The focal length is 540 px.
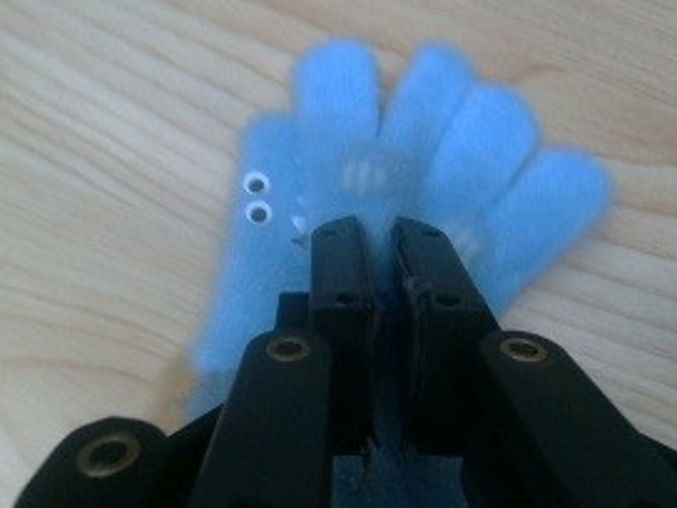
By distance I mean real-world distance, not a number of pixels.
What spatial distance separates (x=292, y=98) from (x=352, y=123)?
2.3 centimetres

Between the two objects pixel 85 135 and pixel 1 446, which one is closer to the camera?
pixel 1 446

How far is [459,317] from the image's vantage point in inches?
2.92

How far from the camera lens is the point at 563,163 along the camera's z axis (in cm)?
11.4

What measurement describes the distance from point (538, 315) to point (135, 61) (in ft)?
0.377

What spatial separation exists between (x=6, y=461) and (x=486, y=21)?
155 mm

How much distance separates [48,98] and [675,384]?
159 mm

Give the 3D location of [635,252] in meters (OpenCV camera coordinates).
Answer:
(0.068, 0.000, 0.126)

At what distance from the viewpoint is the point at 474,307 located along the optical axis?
0.075 m

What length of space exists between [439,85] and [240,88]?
50 millimetres

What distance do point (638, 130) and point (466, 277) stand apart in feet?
0.286

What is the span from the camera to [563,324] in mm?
118

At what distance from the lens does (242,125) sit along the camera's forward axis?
132 millimetres

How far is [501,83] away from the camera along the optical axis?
0.462 ft

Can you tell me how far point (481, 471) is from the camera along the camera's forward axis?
0.072 metres

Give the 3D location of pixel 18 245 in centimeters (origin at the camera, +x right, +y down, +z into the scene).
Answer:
(-7.1, -0.2, 11.8)

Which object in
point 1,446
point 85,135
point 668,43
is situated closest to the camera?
point 1,446

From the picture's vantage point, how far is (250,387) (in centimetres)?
6.3

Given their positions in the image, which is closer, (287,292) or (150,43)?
(287,292)

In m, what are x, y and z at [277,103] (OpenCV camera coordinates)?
(-0.015, -0.037, 0.133)

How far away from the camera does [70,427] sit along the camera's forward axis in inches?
4.14

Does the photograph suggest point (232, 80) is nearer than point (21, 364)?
No

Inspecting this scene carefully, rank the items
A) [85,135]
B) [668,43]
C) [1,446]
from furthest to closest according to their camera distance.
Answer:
[668,43]
[85,135]
[1,446]
